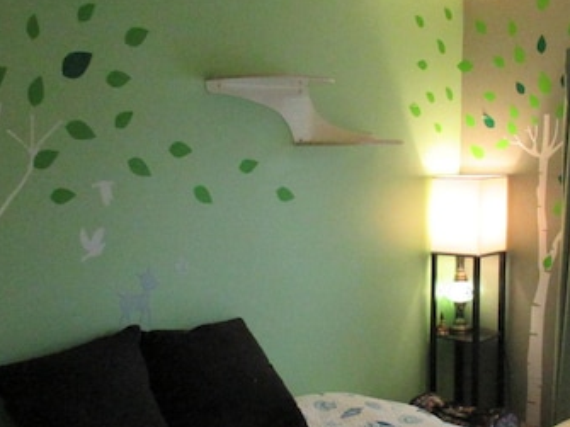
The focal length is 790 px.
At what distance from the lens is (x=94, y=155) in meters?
2.61

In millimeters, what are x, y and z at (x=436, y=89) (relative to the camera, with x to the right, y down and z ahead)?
(723, -590, 3794)

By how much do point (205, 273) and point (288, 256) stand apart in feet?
1.36

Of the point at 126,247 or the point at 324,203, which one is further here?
the point at 324,203

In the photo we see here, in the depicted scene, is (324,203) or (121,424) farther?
(324,203)

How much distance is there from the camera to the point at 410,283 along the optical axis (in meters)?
3.73

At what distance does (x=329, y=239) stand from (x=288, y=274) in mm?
271

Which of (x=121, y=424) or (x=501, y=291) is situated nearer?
(x=121, y=424)

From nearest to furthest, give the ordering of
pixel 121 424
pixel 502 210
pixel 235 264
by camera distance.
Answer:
pixel 121 424 → pixel 235 264 → pixel 502 210

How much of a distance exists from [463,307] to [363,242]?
71cm

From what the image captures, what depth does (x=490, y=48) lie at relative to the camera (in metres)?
3.78

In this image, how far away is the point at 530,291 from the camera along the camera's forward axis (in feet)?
12.1

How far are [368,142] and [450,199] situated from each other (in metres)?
0.59

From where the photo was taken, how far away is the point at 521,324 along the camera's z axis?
3.72 m

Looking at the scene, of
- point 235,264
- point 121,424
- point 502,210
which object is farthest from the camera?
point 502,210

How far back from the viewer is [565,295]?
11.2 ft

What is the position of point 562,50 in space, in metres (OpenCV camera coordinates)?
(1.23, -0.72, 3.51)

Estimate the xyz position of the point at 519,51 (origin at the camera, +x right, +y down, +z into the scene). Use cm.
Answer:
(108, -74, 366)

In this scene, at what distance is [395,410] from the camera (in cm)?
300

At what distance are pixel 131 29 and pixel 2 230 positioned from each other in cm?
80

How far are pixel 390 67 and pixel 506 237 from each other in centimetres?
97

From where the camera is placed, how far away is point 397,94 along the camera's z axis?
11.8 feet

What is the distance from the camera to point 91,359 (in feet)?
7.95
